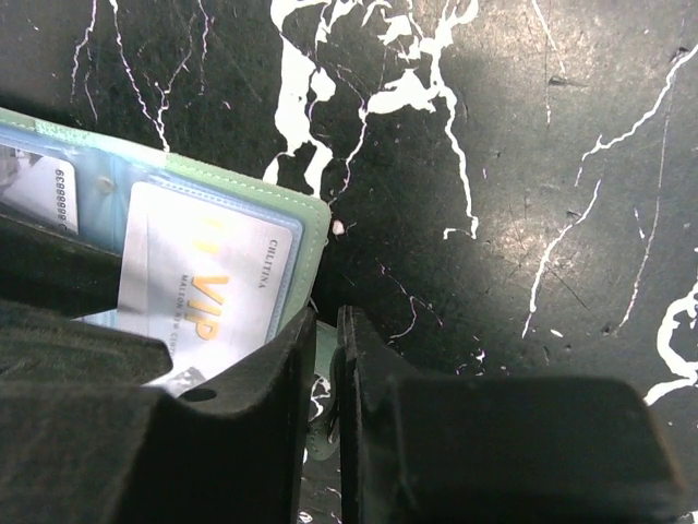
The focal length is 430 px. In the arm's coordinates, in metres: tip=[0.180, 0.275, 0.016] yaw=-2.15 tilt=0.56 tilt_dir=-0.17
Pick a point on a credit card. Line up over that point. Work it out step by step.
Credit card: at (37, 182)
Going straight down, the gripper lands at: (329, 310)
Gap right in the picture ≈ -0.097 m
Gap up in the picture ≈ 0.043 m
Picture right, in the arm's axes = (cos(yaw), sin(yaw)) = (cos(-2.15), sin(-2.15)) = (-0.547, -0.837)
Picture up, in the arm's axes = (-sin(yaw), cos(yaw)) = (0.837, -0.547)
Move = gap right * picture right + gap up * picture up = -0.097 * (-0.547, -0.837) + 0.043 * (0.837, -0.547) = (0.089, 0.058) m
Target = tip + move = (0.180, 0.275) + (0.089, 0.058) = (0.269, 0.333) m
Distance to move = sqrt(0.089^2 + 0.058^2) = 0.106 m
Lined up before the move (within 0.02 m)? 0.106 >= 0.02, so no
